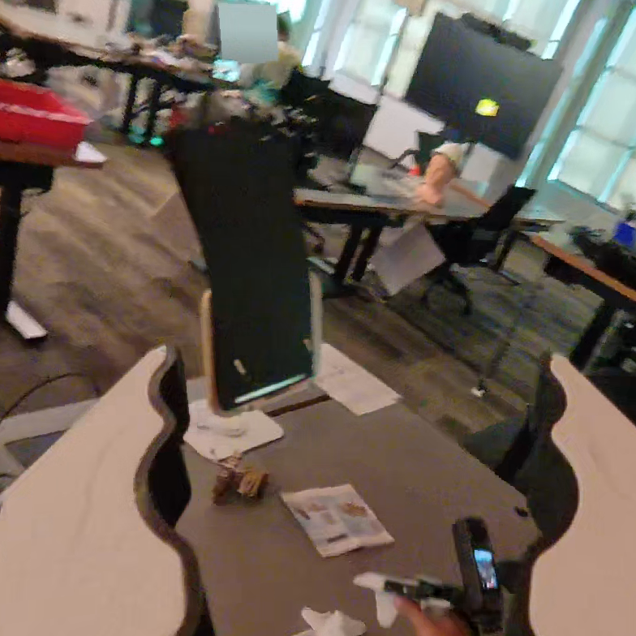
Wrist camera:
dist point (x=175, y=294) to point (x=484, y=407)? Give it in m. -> Approximately 1.76 metres
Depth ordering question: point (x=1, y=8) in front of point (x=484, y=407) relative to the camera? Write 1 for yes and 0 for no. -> 0
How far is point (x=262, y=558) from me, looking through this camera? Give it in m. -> Approximately 1.04 metres
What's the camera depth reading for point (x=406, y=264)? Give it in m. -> Approximately 4.42 metres
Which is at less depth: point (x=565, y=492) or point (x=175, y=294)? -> Point (x=565, y=492)
